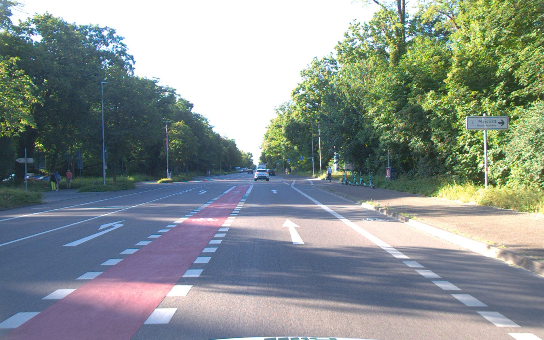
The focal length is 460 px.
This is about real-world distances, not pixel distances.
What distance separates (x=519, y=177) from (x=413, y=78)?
13.2 m

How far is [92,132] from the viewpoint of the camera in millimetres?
37976

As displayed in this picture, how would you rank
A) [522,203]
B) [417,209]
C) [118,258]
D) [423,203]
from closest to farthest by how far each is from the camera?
1. [118,258]
2. [522,203]
3. [417,209]
4. [423,203]

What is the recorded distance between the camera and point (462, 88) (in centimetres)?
2128

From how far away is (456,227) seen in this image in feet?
37.4

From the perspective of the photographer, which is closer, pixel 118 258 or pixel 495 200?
pixel 118 258

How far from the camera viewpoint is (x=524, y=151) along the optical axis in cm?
1600

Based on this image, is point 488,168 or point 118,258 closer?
point 118,258

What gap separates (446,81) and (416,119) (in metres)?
2.51

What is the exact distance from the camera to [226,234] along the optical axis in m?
10.8

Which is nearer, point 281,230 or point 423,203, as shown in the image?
point 281,230

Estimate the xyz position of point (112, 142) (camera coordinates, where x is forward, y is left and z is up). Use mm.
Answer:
(38219, 13710, 1968)

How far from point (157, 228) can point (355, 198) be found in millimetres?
12575

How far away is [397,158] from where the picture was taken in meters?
29.9

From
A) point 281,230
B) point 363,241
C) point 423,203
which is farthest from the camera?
point 423,203

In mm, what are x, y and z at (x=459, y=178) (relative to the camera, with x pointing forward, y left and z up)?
(20768, -8294, -476)

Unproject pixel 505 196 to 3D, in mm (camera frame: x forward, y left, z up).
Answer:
(14989, -7494, -912)

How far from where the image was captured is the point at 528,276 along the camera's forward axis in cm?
689

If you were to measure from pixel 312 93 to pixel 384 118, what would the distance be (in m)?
47.9

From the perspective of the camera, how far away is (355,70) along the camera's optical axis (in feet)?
146

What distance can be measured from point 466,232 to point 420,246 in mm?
1830

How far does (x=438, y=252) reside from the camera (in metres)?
8.71

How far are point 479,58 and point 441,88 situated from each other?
2.75 m
